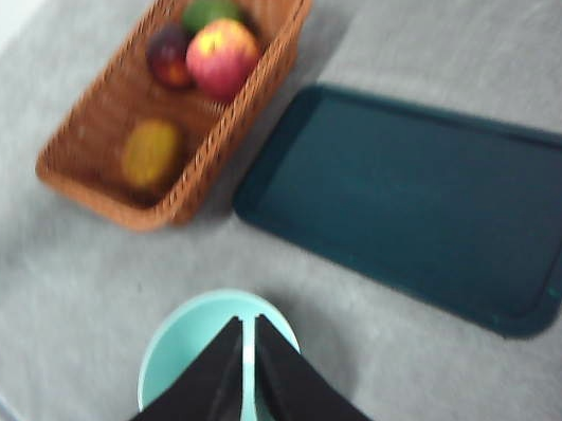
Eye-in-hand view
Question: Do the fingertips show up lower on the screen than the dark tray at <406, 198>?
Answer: Yes.

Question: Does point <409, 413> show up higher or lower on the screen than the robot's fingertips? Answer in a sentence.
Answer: In the photo, point <409, 413> appears lower than the robot's fingertips.

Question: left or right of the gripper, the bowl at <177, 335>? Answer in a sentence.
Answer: To reach the bowl at <177, 335>, the hand has to go left.

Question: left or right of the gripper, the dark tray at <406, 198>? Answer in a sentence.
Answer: To reach the dark tray at <406, 198>, the hand has to go right.

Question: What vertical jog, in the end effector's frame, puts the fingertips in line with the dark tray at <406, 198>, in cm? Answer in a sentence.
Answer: The up/down offset of the dark tray at <406, 198> from the tool axis, in the tool frame, is 5.4 centimetres down.

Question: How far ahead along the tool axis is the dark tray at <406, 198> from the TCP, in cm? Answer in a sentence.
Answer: Moving straight along its axis, the tool tip reaches the level of the dark tray at <406, 198> after 26.3 centimetres.

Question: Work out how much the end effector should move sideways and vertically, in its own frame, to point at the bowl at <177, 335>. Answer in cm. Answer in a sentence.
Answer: Aligning the claw with the bowl at <177, 335> in the gripper's own frame takes 5.3 centimetres left and 14.1 centimetres down.

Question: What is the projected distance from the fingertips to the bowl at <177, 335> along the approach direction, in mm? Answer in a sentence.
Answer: For the fingertips to be even with the bowl at <177, 335>, the arm must advance 199 millimetres.

